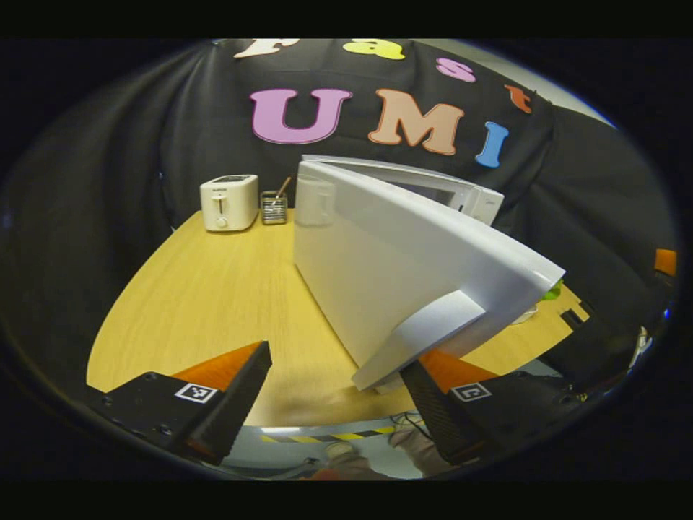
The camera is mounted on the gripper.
How much further from the lens than the round pale wooden table at (210, 289) is the small white two-slot toaster at (229, 202)?
a) 104.0 centimetres
b) 14.6 centimetres
c) 54.0 centimetres
d) 28.0 centimetres
b)
How much farther from the camera is the point at (424, 189) than the point at (463, 346)?
a) 30.8 centimetres
b) 17.2 centimetres
a)
How much distance lies between the small white two-slot toaster at (229, 202) and the point at (285, 131), point to point?
a) 9.2 centimetres
b) 34.2 centimetres
c) 17.8 centimetres
b)
Depth of the point at (465, 201) from the viewer?
a) 62.3 centimetres
b) 30.7 centimetres
c) 43.7 centimetres
c)
